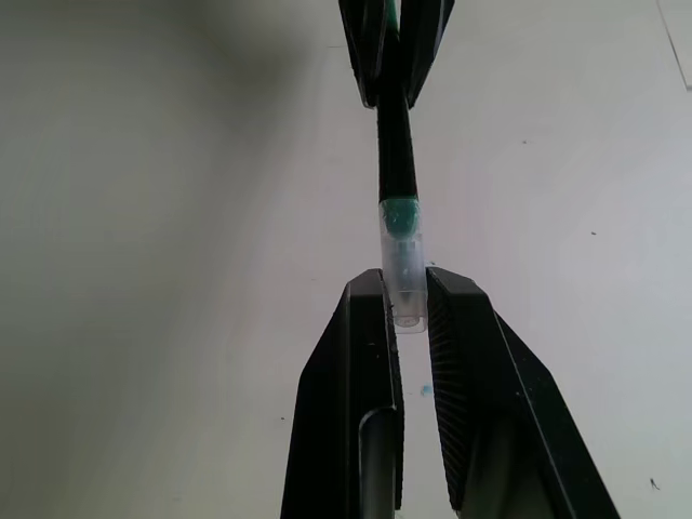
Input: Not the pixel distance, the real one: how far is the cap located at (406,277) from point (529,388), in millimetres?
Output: 38 millimetres
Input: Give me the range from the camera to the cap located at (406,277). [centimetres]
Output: 9.4 centimetres
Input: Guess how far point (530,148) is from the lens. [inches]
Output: 7.5 inches
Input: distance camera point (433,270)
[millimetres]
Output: 94 millimetres
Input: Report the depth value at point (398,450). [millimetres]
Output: 61 millimetres
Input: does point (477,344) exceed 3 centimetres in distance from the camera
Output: Yes
